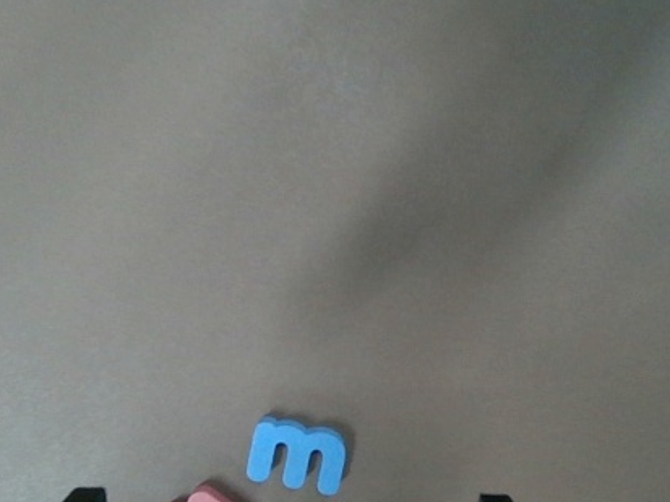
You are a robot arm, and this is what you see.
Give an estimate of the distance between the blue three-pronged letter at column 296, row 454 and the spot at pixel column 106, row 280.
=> 3.9 inches.
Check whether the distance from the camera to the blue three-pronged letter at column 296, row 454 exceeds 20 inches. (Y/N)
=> N.
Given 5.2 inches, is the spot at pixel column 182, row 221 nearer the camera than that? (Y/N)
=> N.
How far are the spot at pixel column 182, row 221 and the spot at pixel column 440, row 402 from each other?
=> 4.8 inches.
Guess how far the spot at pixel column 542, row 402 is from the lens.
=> 9.6 inches.
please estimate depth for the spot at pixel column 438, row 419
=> 9.6 inches.
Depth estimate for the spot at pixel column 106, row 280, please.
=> 9.5 inches.
